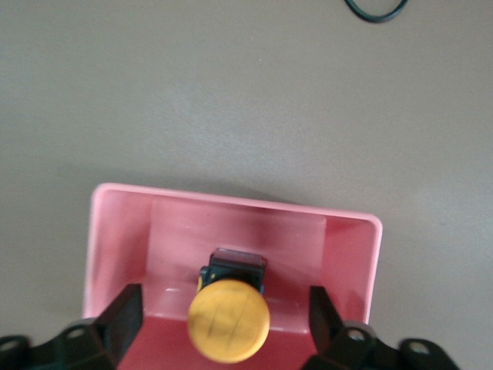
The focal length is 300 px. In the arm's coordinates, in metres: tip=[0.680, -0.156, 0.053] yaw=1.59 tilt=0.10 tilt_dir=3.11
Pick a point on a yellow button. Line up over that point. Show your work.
Yellow button: at (228, 314)
Going straight down, the gripper lands at: (228, 294)
Gap right in the image ≈ 0.001 m
Gap up in the image ≈ 0.001 m
Image right, in the arm's axes = (cos(yaw), sin(yaw)) = (cos(1.59), sin(1.59)) = (-0.019, 1.000)
Image up, in the arm's axes = (-sin(yaw), cos(yaw)) = (-1.000, -0.019)
Move = gap right × image right + gap up × image up = 0.001 × (-0.019, 1.000) + 0.001 × (-1.000, -0.019) = (-0.001, 0.001) m
New position = tip + move = (0.680, -0.156) + (-0.001, 0.001) = (0.679, -0.155) m
Distance to move = √((-0.001)² + 0.001²) = 0.001 m
Lined up before the move (within 0.02 m)? 0.001 < 0.02, so yes
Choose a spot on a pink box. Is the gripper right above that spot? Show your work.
Pink box: at (152, 237)
Going straight down, the gripper lands at: (228, 294)
Gap right in the image ≈ -0.058 m
Gap up in the image ≈ 0.023 m
Image right, in the arm's axes = (cos(yaw), sin(yaw)) = (cos(1.59), sin(1.59)) = (-0.019, 1.000)
Image up, in the arm's axes = (-sin(yaw), cos(yaw)) = (-1.000, -0.019)
Move = gap right × image right + gap up × image up = -0.058 × (-0.019, 1.000) + 0.023 × (-1.000, -0.019) = (-0.022, -0.058) m
New position = tip + move = (0.680, -0.156) + (-0.022, -0.058) = (0.658, -0.214) m
Distance to move = √((-0.022)² + (-0.058)²) = 0.062 m
Lined up (within 0.02 m)? 0.062 ≥ 0.02, so no
